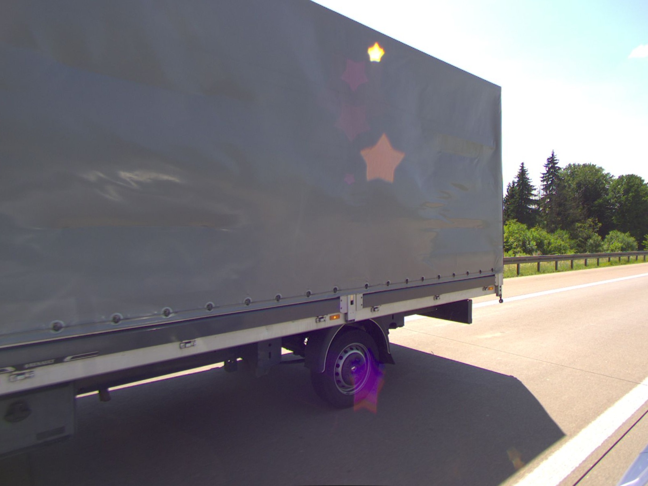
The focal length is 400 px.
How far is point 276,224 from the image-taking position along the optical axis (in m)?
2.83

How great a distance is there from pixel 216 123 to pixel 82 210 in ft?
2.89

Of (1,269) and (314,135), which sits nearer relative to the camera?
(1,269)

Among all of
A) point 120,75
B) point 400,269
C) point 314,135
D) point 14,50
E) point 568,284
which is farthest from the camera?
point 568,284

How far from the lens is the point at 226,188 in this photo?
251 centimetres

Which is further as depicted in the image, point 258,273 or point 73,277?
point 258,273

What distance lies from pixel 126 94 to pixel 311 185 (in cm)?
125

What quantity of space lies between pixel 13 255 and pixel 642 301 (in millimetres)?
11904

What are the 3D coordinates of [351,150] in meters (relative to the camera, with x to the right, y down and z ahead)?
(0.22, -0.70, 3.16)

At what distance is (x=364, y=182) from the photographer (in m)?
3.23

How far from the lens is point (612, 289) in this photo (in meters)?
11.5

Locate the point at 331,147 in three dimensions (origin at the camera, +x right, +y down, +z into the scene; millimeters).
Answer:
(58, -695, 3026)

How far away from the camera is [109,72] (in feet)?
7.53

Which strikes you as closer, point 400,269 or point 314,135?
point 314,135

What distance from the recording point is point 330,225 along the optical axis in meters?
3.11

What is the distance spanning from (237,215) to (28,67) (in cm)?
127

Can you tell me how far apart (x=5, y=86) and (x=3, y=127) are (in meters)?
0.19

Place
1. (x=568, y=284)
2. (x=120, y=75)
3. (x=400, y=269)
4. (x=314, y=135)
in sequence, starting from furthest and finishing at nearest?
1. (x=568, y=284)
2. (x=400, y=269)
3. (x=314, y=135)
4. (x=120, y=75)

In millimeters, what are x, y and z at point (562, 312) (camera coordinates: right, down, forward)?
(4896, 1363, 8036)

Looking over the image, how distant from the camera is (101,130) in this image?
93.3 inches

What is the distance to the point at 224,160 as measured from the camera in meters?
2.50

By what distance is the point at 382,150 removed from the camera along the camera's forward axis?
3.35 m

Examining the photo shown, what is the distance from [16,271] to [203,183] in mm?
1007
